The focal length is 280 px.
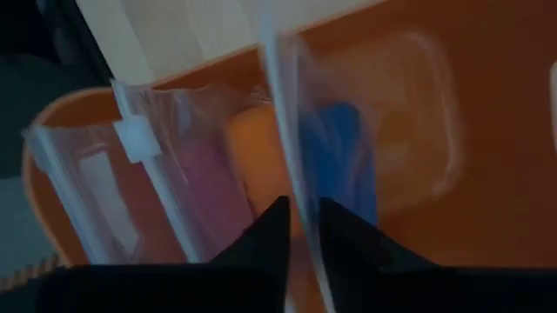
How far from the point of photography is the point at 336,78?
0.226m

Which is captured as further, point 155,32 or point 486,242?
point 155,32

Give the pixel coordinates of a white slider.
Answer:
(135, 138)

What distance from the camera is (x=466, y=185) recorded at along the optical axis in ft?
0.760

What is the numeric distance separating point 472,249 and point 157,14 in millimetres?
282

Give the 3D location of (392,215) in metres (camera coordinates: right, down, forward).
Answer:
(0.100, 0.051, 0.250)

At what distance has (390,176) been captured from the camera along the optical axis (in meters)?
0.246

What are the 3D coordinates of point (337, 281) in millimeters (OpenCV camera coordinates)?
(18, 39, 88)

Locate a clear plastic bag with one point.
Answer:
[200, 165]

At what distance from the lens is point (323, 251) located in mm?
100

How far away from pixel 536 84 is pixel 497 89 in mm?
26

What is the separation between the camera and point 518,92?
17.8cm

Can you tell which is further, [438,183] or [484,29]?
[438,183]

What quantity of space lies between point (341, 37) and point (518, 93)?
0.388 feet

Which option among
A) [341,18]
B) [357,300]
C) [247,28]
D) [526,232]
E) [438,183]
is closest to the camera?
[357,300]

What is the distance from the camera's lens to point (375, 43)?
0.220 metres

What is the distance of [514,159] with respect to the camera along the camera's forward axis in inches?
7.76

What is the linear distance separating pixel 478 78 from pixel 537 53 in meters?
0.045

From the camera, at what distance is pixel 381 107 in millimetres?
232

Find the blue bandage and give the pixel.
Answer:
(343,165)
